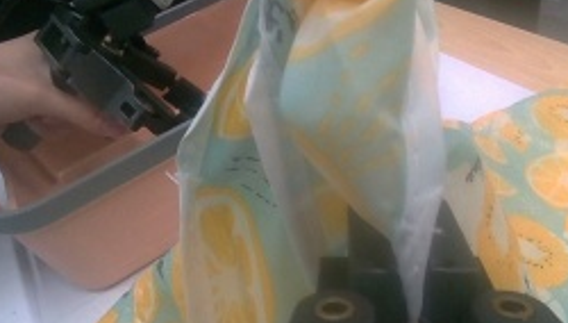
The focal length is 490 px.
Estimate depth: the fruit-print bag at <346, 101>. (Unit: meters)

Approx. 0.082 metres.

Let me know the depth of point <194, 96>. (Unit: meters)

Approx. 0.420 metres.

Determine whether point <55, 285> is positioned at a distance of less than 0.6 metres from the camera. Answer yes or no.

Yes.

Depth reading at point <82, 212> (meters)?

Approx. 0.306 metres.

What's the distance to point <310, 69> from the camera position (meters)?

Approx. 0.084 metres.

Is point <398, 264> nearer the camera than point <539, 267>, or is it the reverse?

Point <398, 264>.

